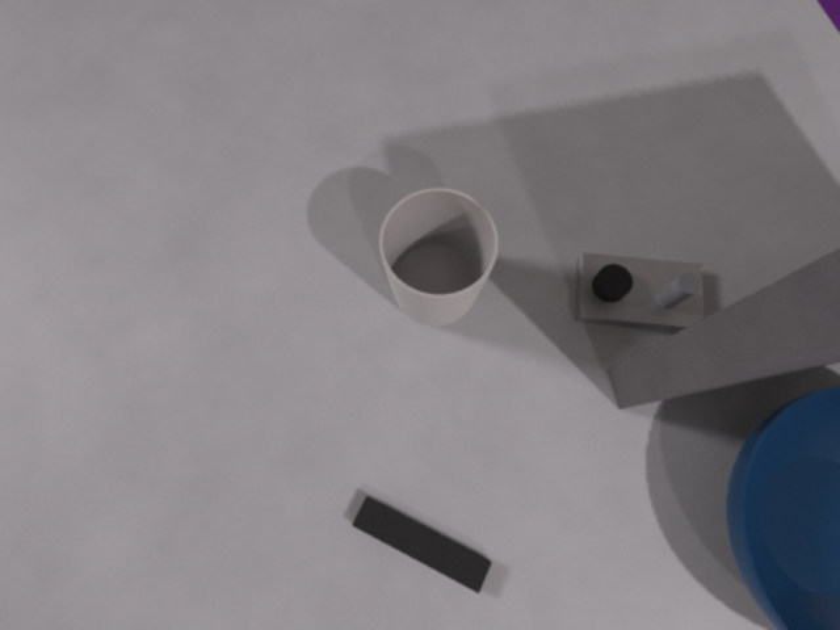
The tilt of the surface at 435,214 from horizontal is 87°.
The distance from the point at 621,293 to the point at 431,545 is 17.2 cm.
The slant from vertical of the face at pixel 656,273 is 90°.
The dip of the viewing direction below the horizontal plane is 74°.
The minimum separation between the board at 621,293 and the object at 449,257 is 5.9 cm.
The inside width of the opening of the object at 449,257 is 5.5 cm.
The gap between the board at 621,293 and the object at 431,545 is 14.1 cm.
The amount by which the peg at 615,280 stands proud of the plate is 1.0 cm.
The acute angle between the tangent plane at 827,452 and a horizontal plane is 27°.
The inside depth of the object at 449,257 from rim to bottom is 5.9 cm.
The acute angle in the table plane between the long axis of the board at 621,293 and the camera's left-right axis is 6°.
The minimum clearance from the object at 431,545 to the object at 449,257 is 10.0 cm.
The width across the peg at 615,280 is 2.0 cm.
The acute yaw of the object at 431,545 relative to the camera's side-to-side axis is 26°.
